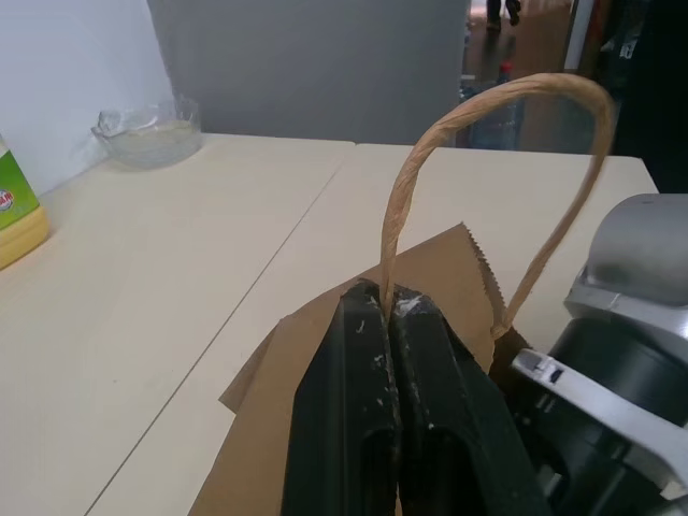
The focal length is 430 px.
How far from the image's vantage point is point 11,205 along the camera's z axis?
46.7cm

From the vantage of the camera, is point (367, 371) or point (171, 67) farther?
point (171, 67)

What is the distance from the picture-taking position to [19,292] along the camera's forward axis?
0.44 meters

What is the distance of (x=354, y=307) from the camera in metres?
0.08

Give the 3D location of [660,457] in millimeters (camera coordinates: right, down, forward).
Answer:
(99, 62, 132)

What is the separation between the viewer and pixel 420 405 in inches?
2.34

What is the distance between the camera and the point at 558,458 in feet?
0.47

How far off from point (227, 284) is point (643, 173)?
0.50 meters

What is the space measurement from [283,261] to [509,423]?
39.1cm

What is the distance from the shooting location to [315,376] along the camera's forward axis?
6.7 centimetres

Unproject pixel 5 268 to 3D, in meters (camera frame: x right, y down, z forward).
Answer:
(-0.385, 0.011, 0.475)

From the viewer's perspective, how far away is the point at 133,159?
64.9 cm

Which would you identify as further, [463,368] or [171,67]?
[171,67]

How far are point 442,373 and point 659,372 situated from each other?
12.4cm

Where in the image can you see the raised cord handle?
(462,114)

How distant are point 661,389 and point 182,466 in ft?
0.86

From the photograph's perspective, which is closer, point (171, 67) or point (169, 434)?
point (169, 434)

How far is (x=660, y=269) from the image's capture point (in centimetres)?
15.1
